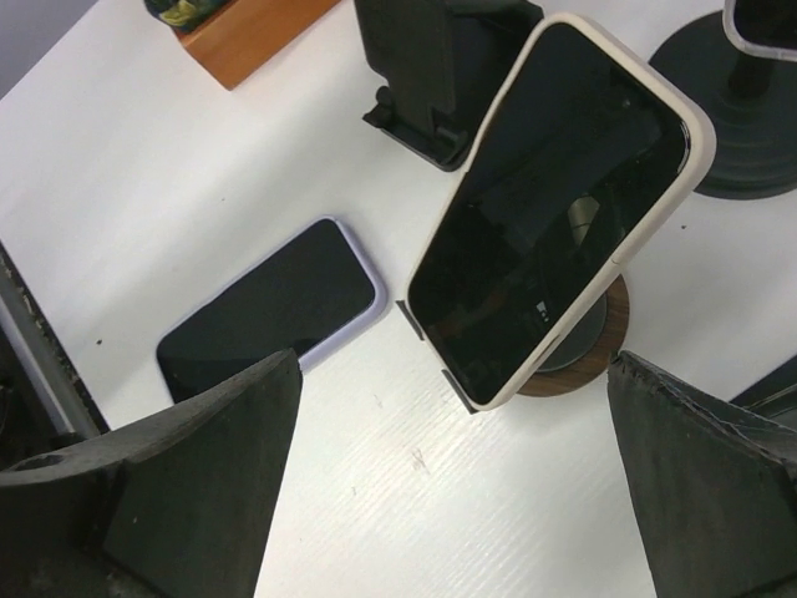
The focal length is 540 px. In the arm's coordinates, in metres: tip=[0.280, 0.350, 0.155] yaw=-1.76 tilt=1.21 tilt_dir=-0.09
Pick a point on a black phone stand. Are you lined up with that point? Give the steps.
Black phone stand: pixel (443, 46)
Going straight down, the gripper lands at: (504, 399)
Gap right in the image ≈ -0.021 m
Gap up in the image ≈ 0.168 m
Image right, in the arm's axes = (cos(yaw), sin(yaw)) = (cos(-1.76), sin(-1.76)) = (-0.188, -0.982)
Image up, in the arm's axes = (-sin(yaw), cos(yaw)) = (0.982, -0.188)
Move = gap right × image right + gap up × image up = -0.021 × (-0.188, -0.982) + 0.168 × (0.982, -0.188) = (0.169, -0.011) m
New position = tip + move = (0.280, 0.350) + (0.169, -0.011) = (0.449, 0.339) m
Length of the move = √(0.169² + (-0.011)²) = 0.169 m
Lined up (within 0.02 m)? 0.169 ≥ 0.02, so no
